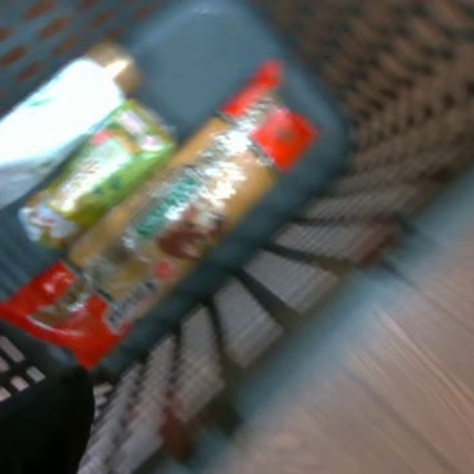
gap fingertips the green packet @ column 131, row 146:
12.2 in
